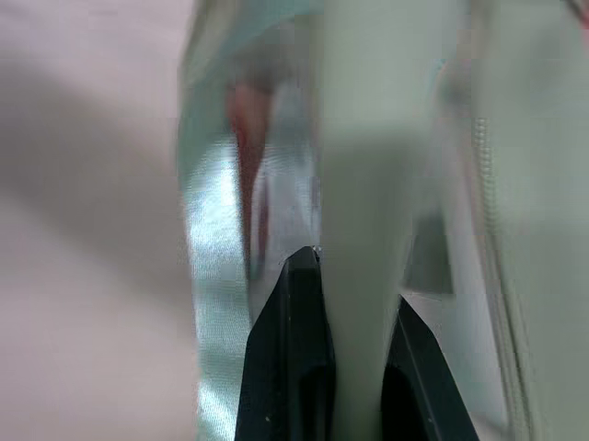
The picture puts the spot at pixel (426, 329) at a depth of 6.7cm.
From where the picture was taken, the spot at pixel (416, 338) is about 6.4cm away.
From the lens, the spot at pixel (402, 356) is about 6.1cm away.
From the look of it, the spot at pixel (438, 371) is 6.0cm from the camera.
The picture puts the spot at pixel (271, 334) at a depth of 6.5cm.
